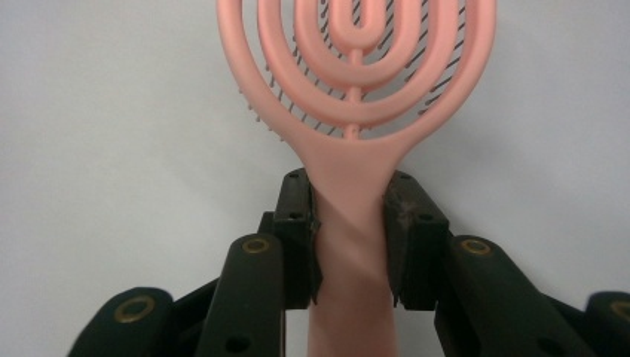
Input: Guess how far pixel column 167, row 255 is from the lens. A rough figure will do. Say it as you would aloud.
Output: fourteen centimetres
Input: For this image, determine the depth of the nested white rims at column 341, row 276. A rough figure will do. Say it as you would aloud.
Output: can't see any nested white rims
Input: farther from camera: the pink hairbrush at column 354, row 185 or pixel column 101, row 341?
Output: the pink hairbrush at column 354, row 185
